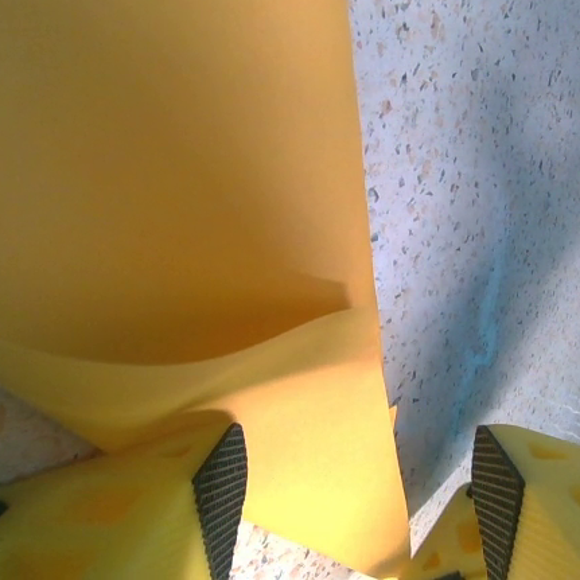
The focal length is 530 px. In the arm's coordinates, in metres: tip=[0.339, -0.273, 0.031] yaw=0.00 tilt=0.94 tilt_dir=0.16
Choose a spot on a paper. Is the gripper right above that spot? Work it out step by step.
Paper: pixel (136, 136)
Where the gripper would land: (285, 411)
Gap right in the image ≈ -0.022 m
Gap up in the image ≈ 0.055 m
Image right, in the arm's axes = (cos(yaw), sin(yaw)) = (cos(0.00), sin(0.00)) = (1.000, 0.000)
Image up, in the arm's axes = (-sin(yaw), cos(yaw)) = (0.000, 1.000)
Move = gap right · image right + gap up · image up = -0.022 · (1.000, 0.000) + 0.055 · (0.000, 1.000) = (-0.022, 0.055) m
Goal = tip + move = (0.339, -0.273) + (-0.022, 0.055) = (0.317, -0.218) m
Distance to move = √((-0.022)² + 0.055²) = 0.059 m
Lined up (within 0.02 m)? 0.059 ≥ 0.02, so no
